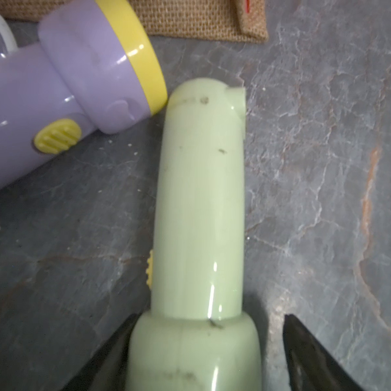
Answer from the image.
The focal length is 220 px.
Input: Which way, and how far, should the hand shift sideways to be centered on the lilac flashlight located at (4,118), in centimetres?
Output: 7.1 cm left
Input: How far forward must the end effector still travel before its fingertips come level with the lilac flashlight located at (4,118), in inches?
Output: 0.6 in
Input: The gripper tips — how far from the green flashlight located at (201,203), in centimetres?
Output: 5.2 cm
